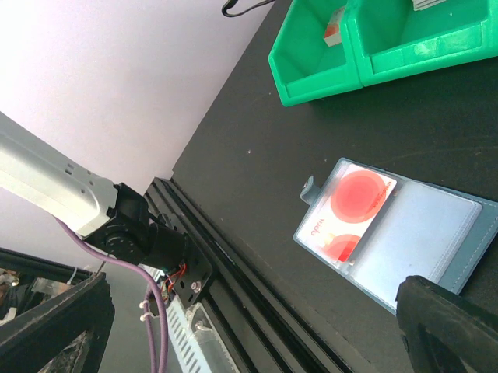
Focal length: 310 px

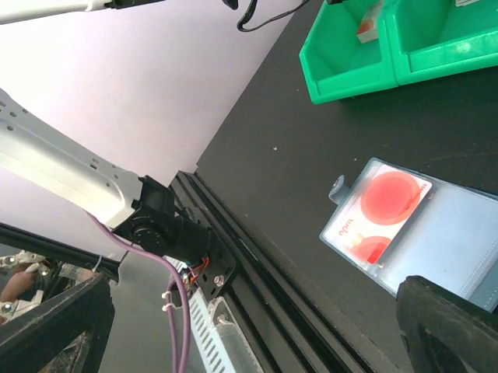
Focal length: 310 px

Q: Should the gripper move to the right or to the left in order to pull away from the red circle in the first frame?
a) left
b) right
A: a
